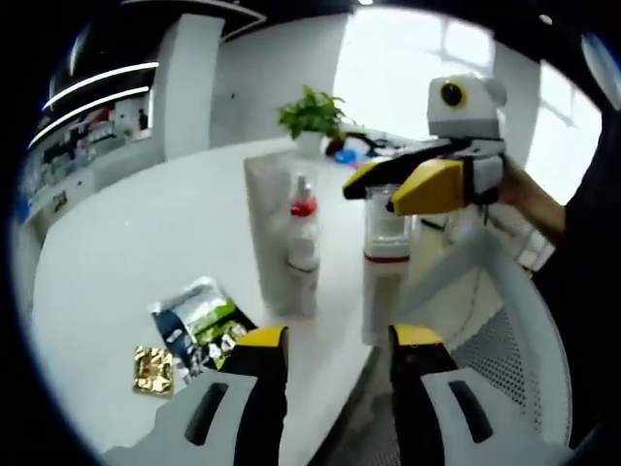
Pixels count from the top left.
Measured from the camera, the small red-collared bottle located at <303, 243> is 18.3 cm away.
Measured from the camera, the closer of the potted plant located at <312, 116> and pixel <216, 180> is pixel <216, 180>.
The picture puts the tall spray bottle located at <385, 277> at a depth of 11.6 cm.
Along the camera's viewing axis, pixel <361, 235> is 42.2 cm out.
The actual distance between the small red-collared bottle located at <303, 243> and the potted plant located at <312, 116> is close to 85.1 cm.
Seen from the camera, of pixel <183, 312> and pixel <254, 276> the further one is pixel <254, 276>.
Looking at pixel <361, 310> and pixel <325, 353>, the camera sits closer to pixel <325, 353>.
